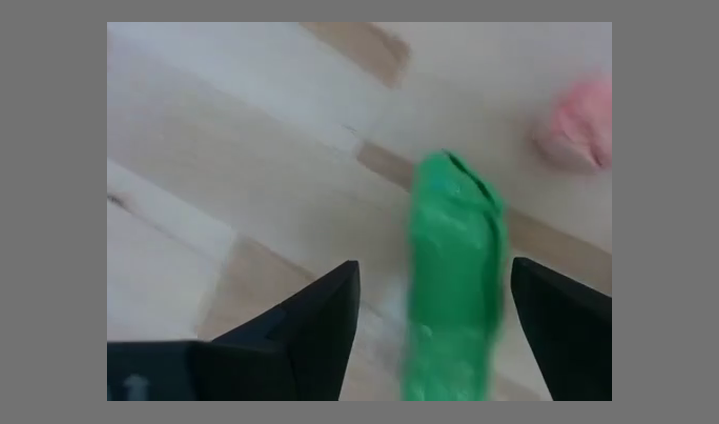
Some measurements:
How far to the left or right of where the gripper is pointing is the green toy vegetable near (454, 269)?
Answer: right 0.4 centimeters
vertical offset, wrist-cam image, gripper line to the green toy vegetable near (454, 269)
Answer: up 0.9 centimeters
